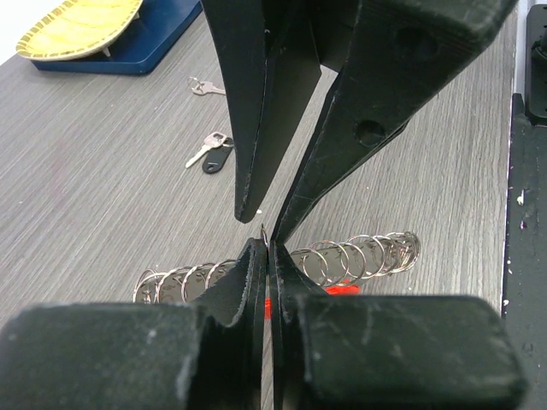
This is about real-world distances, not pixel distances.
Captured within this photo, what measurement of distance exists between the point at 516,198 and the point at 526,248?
4.4 centimetres

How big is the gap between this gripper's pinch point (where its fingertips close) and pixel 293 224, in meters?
0.022

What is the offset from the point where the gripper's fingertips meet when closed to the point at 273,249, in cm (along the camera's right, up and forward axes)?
(0.3, 0.1, -1.8)

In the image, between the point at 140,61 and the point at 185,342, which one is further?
the point at 140,61

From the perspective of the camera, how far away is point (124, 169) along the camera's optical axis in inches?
13.62

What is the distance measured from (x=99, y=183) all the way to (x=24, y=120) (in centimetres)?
18.4

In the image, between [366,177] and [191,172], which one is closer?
[366,177]

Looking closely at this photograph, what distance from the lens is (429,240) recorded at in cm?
25.4

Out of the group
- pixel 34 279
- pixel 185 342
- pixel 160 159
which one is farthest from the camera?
pixel 160 159

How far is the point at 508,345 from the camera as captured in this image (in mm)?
32

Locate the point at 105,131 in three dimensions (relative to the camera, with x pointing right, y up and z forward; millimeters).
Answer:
(-196, 88, 387)

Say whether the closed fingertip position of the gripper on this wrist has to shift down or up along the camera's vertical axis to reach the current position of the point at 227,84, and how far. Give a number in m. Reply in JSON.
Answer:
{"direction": "up", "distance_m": 0.055}

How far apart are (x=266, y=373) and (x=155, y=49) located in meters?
0.416

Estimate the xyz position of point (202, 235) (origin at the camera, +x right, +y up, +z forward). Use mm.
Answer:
(-62, -24, 287)

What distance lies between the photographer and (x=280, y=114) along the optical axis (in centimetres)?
11.6

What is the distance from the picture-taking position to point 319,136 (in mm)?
100

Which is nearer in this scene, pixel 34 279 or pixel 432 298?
pixel 432 298

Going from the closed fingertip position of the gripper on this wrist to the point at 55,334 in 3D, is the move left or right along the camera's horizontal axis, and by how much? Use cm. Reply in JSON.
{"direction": "left", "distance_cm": 1.8}

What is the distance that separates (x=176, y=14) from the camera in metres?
0.520

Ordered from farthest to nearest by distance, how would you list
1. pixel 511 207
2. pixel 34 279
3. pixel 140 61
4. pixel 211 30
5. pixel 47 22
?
1. pixel 47 22
2. pixel 140 61
3. pixel 34 279
4. pixel 511 207
5. pixel 211 30

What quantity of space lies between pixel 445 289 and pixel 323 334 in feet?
0.766

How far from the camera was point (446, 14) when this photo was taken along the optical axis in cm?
5.2

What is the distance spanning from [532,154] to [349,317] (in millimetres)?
333

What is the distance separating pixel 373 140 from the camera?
91 mm

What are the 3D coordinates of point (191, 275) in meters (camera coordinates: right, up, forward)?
(-0.037, -0.031, 0.149)

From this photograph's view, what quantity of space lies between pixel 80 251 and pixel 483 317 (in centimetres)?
32.7

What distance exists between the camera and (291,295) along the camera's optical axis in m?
0.084
